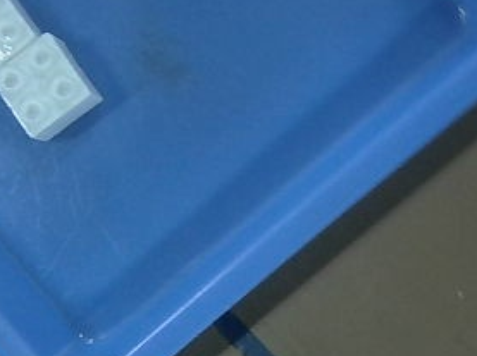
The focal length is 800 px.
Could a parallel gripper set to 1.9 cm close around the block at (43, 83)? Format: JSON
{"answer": false}
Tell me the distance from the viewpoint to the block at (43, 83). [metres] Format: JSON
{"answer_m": 0.332}
